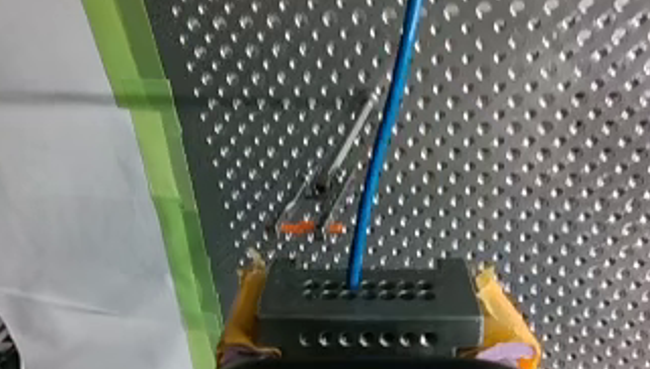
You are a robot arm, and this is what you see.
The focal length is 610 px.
Question: How far away does the orange-marked clip at [322, 193] sit from the point where this was shot? Roughly is fine. Say it as you would aloud.
Answer: Forty-eight centimetres

Question: Camera-to-black connector at [371, 301] range? Roughly is fine. Say it as you would aloud.
Answer: Eleven centimetres

Question: quick check: the surface at [130, 250] or the surface at [248, 51] closer to cam?
Answer: The surface at [248, 51]

Question: Which is further into the scene, the surface at [644, 122] or the surface at [35, 213]?
Answer: The surface at [35, 213]

Question: Tell me how far into the scene the surface at [84, 53] sits, measured from the camera. Roughly is fine. Say it as you would aloud.
Answer: Forty-eight centimetres

